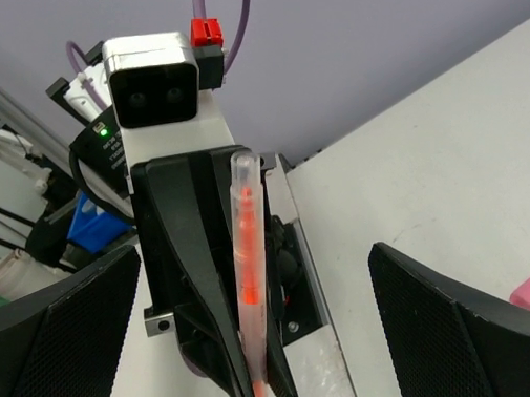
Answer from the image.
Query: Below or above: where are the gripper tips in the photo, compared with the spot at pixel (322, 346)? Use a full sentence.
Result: The gripper tips appear above the spot at pixel (322, 346) in the photo.
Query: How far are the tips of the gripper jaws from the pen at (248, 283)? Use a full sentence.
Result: Measured from the fingertips, the pen at (248, 283) is 14 millimetres away.
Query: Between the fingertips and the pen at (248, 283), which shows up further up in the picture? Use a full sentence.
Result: The fingertips are further up in the picture.
